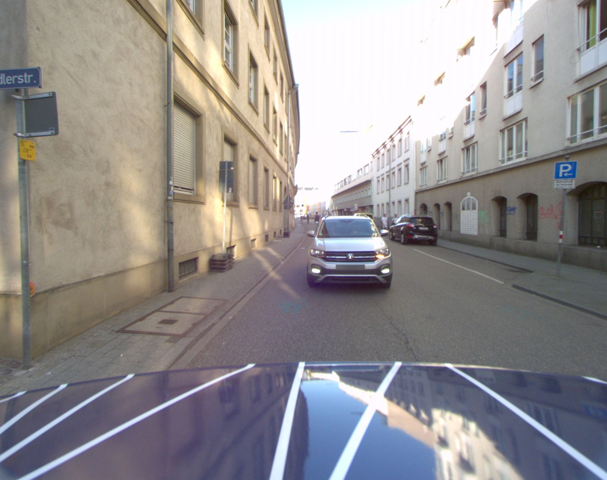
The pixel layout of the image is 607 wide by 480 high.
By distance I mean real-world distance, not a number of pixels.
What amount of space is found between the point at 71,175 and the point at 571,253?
12316 millimetres

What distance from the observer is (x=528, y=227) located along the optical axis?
11165mm

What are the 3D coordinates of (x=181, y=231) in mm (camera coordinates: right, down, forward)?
(-2662, -209, 6180)

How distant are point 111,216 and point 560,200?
1212 centimetres

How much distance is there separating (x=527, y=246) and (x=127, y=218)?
41.7 ft

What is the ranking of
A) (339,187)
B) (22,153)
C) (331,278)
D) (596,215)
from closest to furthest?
(22,153), (331,278), (596,215), (339,187)

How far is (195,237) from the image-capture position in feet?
22.5

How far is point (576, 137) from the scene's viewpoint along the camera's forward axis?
861 cm

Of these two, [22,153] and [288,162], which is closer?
[22,153]

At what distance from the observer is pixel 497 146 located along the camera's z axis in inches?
480

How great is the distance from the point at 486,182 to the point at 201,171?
1265 cm

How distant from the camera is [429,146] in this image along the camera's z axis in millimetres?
20104

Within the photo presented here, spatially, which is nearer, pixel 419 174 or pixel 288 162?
pixel 419 174

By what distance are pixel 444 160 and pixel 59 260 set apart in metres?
19.4

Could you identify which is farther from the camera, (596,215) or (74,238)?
(596,215)

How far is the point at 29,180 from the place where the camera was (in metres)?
3.01

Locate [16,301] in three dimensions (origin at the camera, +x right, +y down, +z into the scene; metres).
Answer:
(-2.86, 0.61, 2.89)

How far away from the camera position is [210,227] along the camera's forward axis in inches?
303

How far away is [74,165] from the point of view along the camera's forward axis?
3530mm

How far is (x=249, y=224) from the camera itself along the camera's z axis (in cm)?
1163

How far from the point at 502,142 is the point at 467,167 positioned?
3.15 meters

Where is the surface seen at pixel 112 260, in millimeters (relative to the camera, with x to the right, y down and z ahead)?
(-2827, 294, 4245)

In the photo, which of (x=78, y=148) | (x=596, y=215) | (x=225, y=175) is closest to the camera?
(x=78, y=148)
